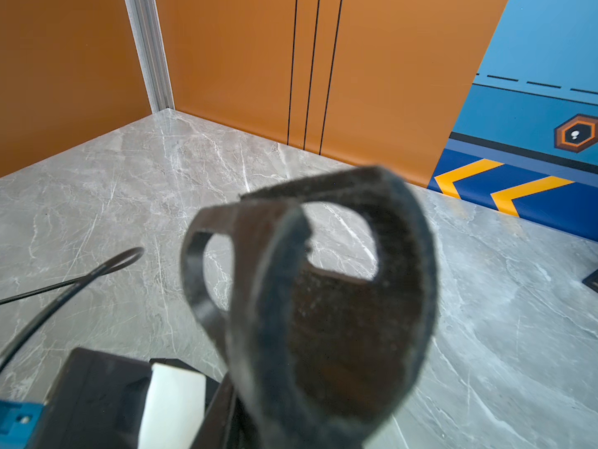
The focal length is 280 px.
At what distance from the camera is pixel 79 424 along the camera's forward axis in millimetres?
71

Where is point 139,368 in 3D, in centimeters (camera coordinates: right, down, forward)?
(-5.2, 4.3, 8.5)

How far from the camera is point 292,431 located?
0.136ft

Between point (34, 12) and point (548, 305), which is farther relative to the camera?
point (34, 12)

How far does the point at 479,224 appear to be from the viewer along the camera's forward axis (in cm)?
41.2

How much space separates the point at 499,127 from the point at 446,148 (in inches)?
2.66

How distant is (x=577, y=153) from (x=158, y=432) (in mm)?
533

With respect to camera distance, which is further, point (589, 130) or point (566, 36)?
point (589, 130)

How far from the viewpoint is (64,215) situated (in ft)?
1.14

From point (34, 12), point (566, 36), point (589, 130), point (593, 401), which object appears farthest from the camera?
point (34, 12)

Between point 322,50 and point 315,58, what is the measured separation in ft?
0.05

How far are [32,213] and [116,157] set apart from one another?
154mm

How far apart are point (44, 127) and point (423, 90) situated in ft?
2.10

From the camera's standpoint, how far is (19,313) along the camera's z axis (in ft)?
0.81

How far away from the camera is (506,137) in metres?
0.42

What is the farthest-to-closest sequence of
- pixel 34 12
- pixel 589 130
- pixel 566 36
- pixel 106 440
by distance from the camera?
1. pixel 34 12
2. pixel 589 130
3. pixel 566 36
4. pixel 106 440

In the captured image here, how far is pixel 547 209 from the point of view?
44.5 cm

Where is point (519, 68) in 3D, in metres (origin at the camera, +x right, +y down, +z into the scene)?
(0.273, -0.182, 0.375)

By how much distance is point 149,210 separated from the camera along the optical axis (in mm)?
369

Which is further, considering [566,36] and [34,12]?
[34,12]

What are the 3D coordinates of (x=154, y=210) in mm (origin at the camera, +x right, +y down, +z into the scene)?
(-203, -18, 372)

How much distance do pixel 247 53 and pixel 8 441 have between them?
570 mm

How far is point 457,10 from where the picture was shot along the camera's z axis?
14.55 inches
